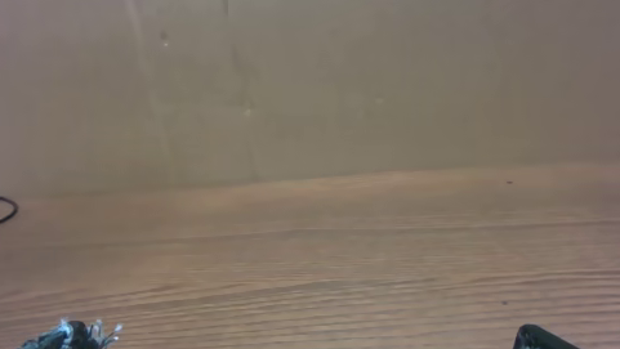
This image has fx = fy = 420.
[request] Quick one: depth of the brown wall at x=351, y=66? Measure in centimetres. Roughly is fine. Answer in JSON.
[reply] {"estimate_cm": 58}
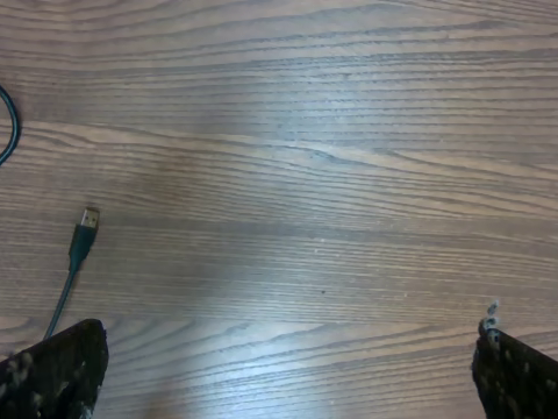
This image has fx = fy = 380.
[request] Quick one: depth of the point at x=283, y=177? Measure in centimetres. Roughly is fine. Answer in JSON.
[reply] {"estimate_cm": 32}
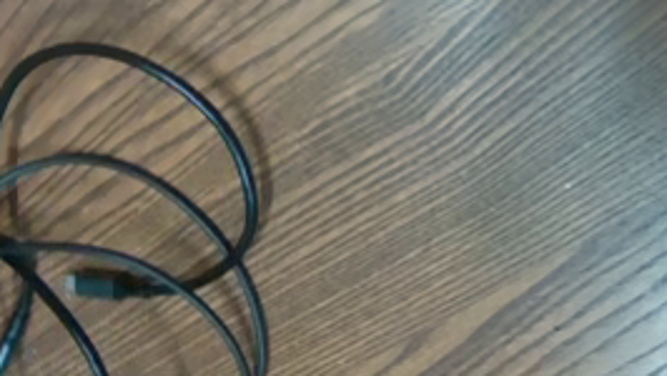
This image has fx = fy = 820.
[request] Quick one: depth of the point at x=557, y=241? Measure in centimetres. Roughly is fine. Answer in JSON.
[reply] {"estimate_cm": 29}
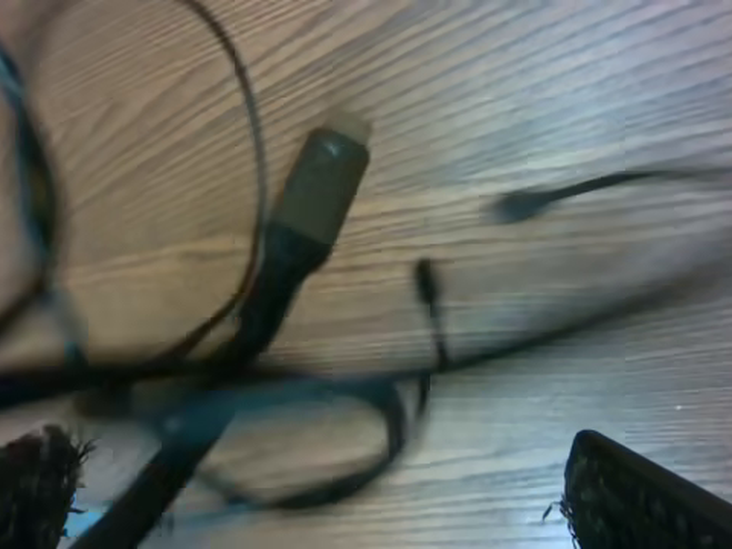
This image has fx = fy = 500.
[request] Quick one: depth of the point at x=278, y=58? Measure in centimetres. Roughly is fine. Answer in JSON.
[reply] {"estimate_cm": 32}
